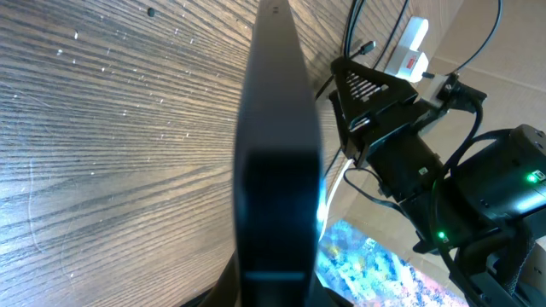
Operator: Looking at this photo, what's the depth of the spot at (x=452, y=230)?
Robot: roughly 0.236 meters
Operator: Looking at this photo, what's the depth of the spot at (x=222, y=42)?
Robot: roughly 0.197 meters
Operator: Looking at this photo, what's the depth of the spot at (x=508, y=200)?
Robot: roughly 0.206 meters
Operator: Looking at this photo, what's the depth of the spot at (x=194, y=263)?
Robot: roughly 0.319 meters
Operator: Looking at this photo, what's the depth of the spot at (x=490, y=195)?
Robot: roughly 0.211 meters
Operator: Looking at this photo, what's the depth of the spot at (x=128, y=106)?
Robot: roughly 0.166 meters
